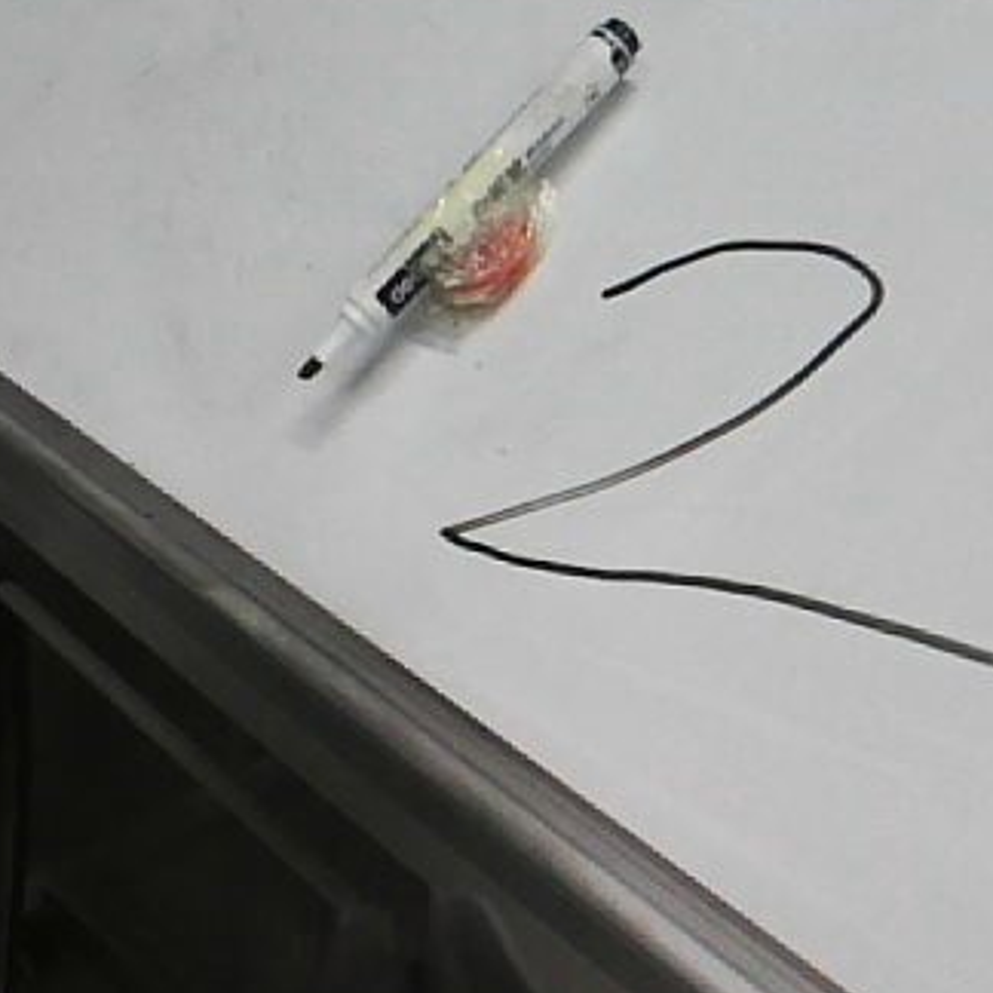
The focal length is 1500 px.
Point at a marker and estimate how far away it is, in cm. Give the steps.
Location: (559, 105)
Edges: (302, 379), (630, 31)
Apparent span = √((630 - 302)² + (379 - 31)²) = 478 px
Actual span ≈ 13.8 cm
Distance from the camera = focal length × actual span / apparent span = 1500 × 13.8 / 478 = 43.3 cm
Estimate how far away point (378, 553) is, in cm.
42.4
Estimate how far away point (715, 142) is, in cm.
42.0
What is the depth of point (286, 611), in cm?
43.0
